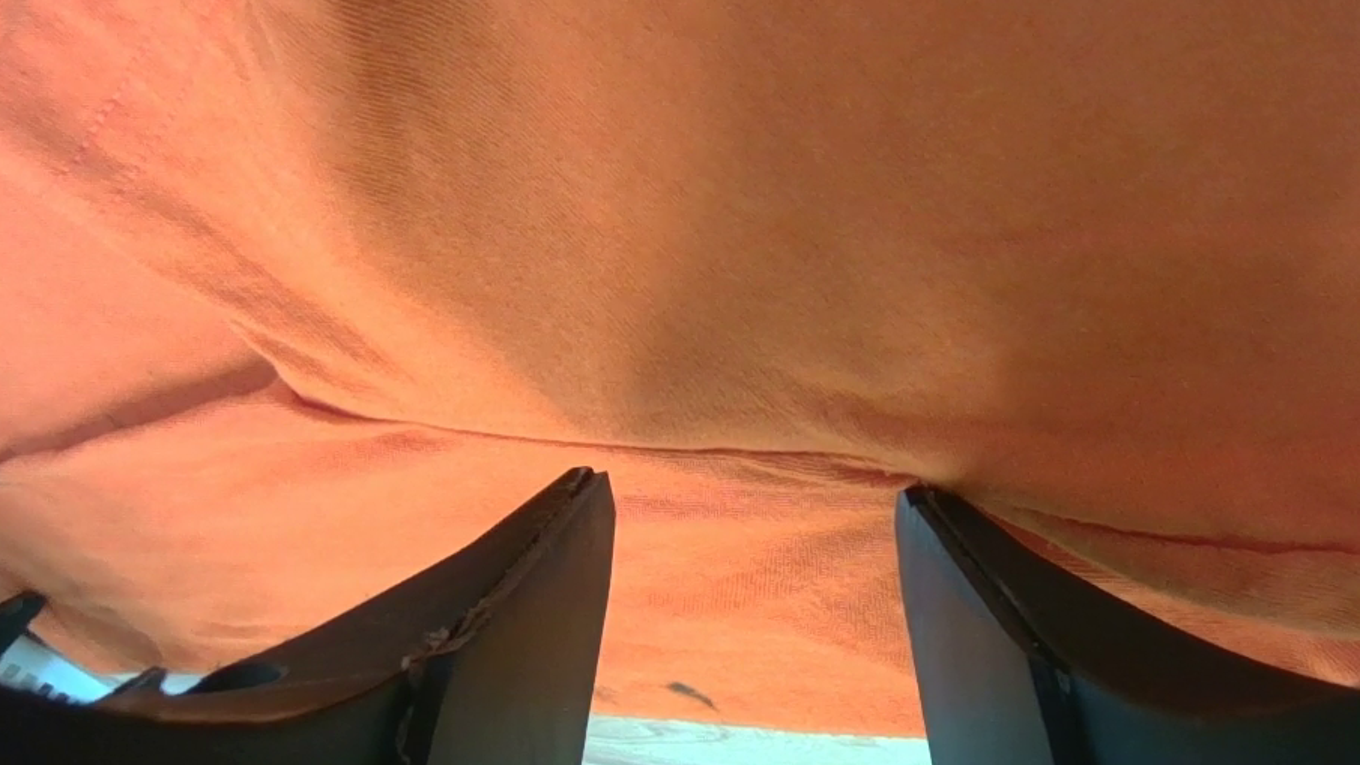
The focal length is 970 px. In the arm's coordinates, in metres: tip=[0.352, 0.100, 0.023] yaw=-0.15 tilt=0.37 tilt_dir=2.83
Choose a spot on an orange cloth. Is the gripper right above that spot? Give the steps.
Orange cloth: at (890, 181)
Spot straight below the gripper: (762, 467)
Gap right in the picture ≈ 0.016 m
Gap up in the picture ≈ 0.058 m
Picture right, in the arm's axes = (cos(yaw), sin(yaw)) = (cos(-0.15), sin(-0.15)) = (0.989, -0.149)
Picture up, in the arm's axes = (-sin(yaw), cos(yaw)) = (0.149, 0.989)
Move = gap right · picture right + gap up · picture up = 0.016 · (0.989, -0.149) + 0.058 · (0.149, 0.989) = (0.024, 0.055) m
Goal = tip + move = (0.352, 0.100) + (0.024, 0.055) = (0.376, 0.155) m
Distance to move = √(0.024² + 0.055²) = 0.060 m
Lined up (within 0.02 m)? 0.060 ≥ 0.02, so no
